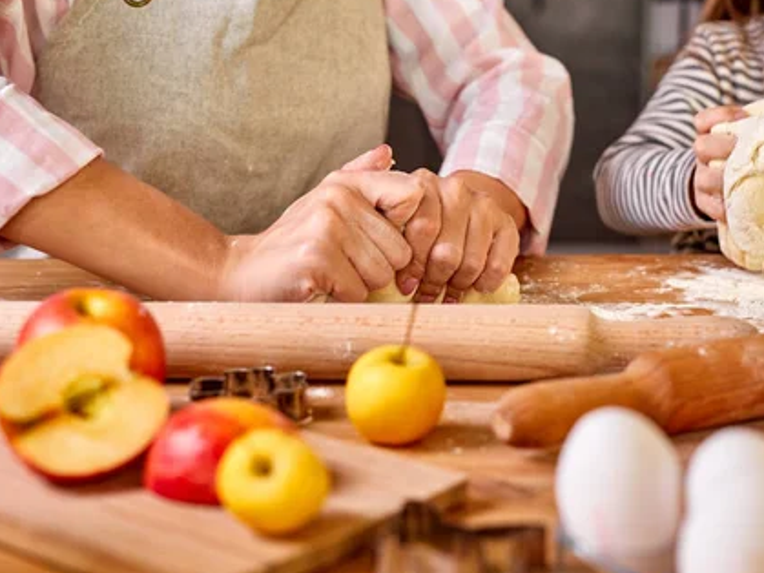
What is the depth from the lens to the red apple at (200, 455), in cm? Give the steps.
Edge pixels: (158, 495), (253, 400)
Actual size across the line of sight ≈ 7.5 cm
Size in pixels = √((253 − 158)² + (495 − 400)²) = 134 px
Focal length ≈ 1290 px
Distance = focal length × actual size ÷ size in pixels = 1290 × 7.5 ÷ 134 = 72.2 cm
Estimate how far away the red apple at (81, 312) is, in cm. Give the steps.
Edge pixels: (19, 332), (166, 367)
Actual size across the line of sight ≈ 10.1 cm
Size in pixels = √((166 − 19)² + (367 − 332)²) = 151 px
Distance = focal length × actual size ÷ size in pixels = 1290 × 10.1 ÷ 151 = 86.3 cm
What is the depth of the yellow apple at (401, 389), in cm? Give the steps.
Edge pixels: (394, 344), (394, 446)
Actual size across the line of sight ≈ 6.7 cm
Size in pixels = 446 − 344 = 102 px
Distance = focal length × actual size ÷ size in pixels = 1290 × 6.7 ÷ 102 = 84.7 cm
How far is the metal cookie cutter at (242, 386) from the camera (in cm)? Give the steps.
Edge pixels: (188, 385), (309, 402)
Actual size across the line of sight ≈ 8.5 cm
Size in pixels = √((309 − 188)² + (402 − 385)²) = 122 px
Distance = focal length × actual size ÷ size in pixels = 1290 × 8.5 ÷ 122 = 89.9 cm
